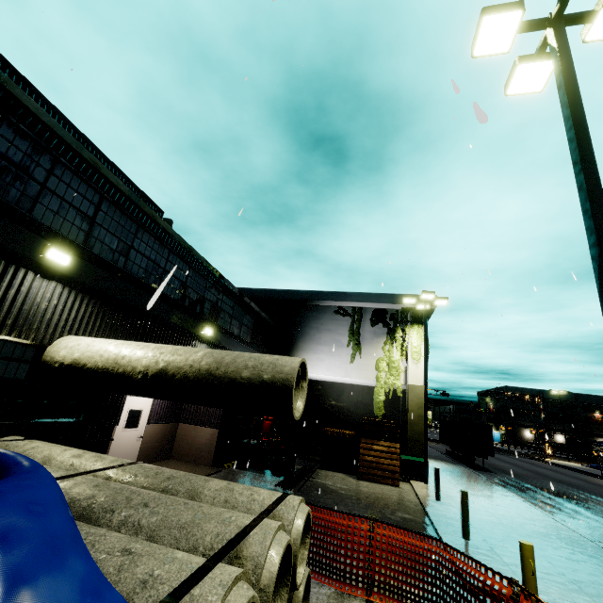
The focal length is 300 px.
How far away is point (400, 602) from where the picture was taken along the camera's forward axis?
5.14 meters

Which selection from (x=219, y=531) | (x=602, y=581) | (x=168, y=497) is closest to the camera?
(x=219, y=531)

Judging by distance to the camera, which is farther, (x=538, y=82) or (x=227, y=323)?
(x=227, y=323)

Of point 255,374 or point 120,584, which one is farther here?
point 255,374

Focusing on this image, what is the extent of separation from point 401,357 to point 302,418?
30.4 ft

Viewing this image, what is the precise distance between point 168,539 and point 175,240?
8666mm

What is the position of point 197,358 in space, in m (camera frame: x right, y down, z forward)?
(-1.89, 1.04, 5.48)

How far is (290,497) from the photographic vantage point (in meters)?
4.15

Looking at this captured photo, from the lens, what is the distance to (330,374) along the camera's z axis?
20.2 m

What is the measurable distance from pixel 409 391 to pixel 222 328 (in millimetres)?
12004

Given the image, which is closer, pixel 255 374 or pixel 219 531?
pixel 219 531

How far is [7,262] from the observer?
18.0 feet

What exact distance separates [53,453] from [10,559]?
4559mm

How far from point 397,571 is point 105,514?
16.1 feet

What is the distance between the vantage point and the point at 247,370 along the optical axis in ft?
16.9

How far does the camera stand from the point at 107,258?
768 centimetres

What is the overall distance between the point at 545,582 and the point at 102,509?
899 centimetres

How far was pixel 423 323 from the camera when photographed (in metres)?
19.5

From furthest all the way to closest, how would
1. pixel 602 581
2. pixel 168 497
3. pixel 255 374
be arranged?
pixel 602 581 > pixel 255 374 > pixel 168 497

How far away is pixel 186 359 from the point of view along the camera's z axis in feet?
18.1

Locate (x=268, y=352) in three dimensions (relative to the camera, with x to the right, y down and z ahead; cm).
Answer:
(-206, 326, 1914)

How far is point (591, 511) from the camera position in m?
15.3

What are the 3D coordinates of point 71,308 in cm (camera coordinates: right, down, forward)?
(-509, 16, 667)
